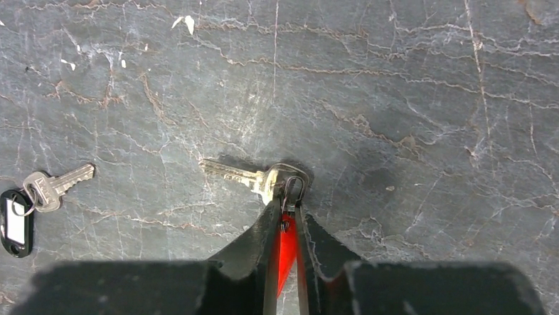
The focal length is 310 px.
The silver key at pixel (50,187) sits 146mm from the gripper's fingertips.
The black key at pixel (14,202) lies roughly 173mm from the fingertips.
